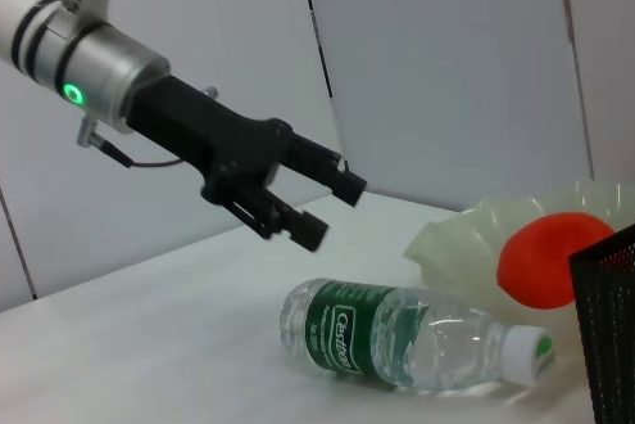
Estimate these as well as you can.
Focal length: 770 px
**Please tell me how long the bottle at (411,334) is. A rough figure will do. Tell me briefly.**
The estimate for the length of the bottle at (411,334) is 18 cm.

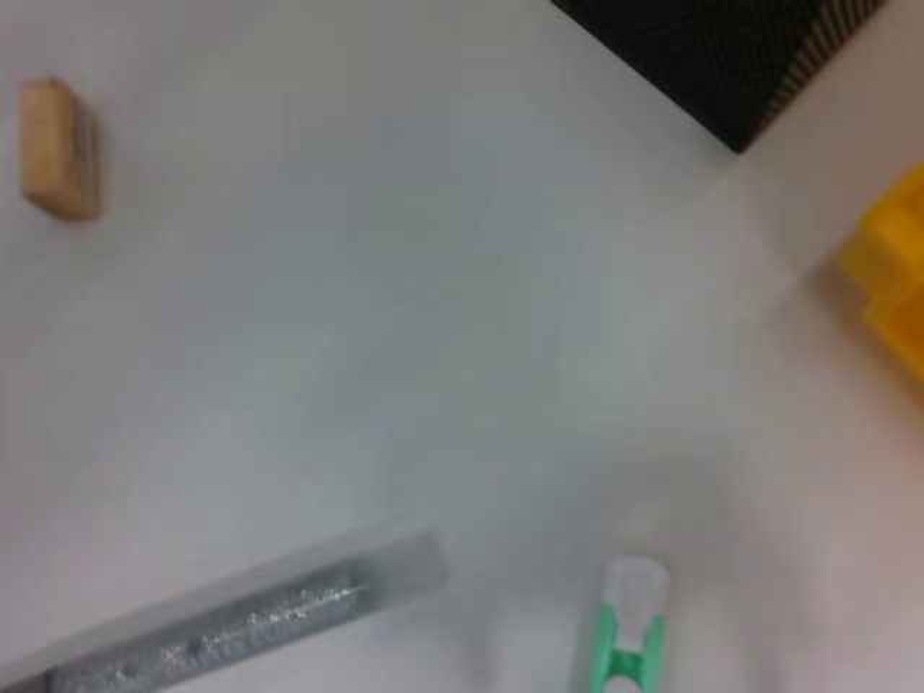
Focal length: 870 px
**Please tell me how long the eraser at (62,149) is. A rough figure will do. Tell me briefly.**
The estimate for the length of the eraser at (62,149) is 4 cm.

